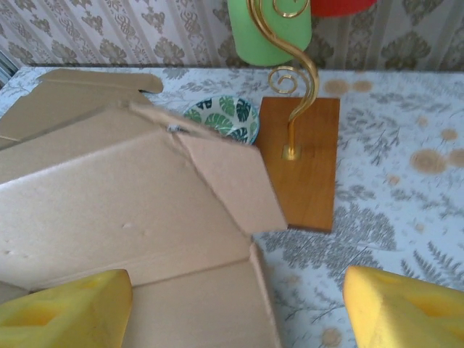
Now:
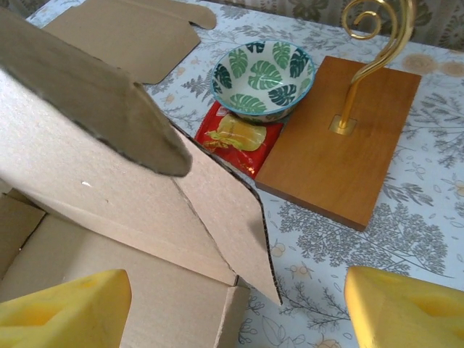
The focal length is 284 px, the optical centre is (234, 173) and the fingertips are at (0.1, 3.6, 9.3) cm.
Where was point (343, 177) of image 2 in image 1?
[303, 194]
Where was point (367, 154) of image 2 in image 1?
[317, 171]
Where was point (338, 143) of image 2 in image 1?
[293, 168]
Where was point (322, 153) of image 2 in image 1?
[282, 179]
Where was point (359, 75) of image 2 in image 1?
[293, 115]
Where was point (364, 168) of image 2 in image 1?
[317, 183]
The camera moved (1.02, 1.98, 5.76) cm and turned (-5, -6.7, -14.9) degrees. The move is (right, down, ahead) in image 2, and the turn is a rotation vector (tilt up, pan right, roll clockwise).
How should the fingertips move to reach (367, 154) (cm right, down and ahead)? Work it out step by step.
Same point in image 1: (317, 171)
Lens distortion: small
Without the rotation = (317, 171) rotated by (5, 6.7, 14.9) degrees = (355, 173)
Parallax in y = 173 − 154 = 19 px
Pixels from centre = 173 − 173 = 0 px
Depth = (focal length × move down − pixels from centre × move ahead) / parallax = (284 × 1.98 − 0 × 5.76) / 19 = (562.32 − 0) / 19 = 562.32 / 19 = 29.6 cm
Right of the camera ≈ 14.1 cm
Down from the camera ≈ -2.0 cm
From the fingertips = (right, down, depth) − fingertips = (14.1, -2.0, 29.6) − (0.1, 3.6, 9.3) = (14.0, -5.6, 20.3) cm
Would closing now pinch that exact spot? no
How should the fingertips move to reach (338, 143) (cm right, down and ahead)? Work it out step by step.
Same point in image 1: (293, 168)
Lens distortion: small
Without the rotation = (293, 168) rotated by (5, 6.7, 14.9) degrees = (331, 163)
Parallax in y = 163 − 143 = 20 px
Pixels from centre = 163 − 173 = -10 px
Depth = (focal length × move down − pixels from centre × move ahead) / parallax = (284 × 1.98 − (-10) × 5.76) / 20 = (562.32 − (-57.6)) / 20 = 619.92 / 20 = 31.0 cm
Right of the camera ≈ 11.5 cm
Down from the camera ≈ -3.3 cm
From the fingertips = (right, down, depth) − fingertips = (11.5, -3.3, 31.0) − (0.1, 3.6, 9.3) = (11.4, -6.9, 21.7) cm
Would closing now pinch that exact spot? no
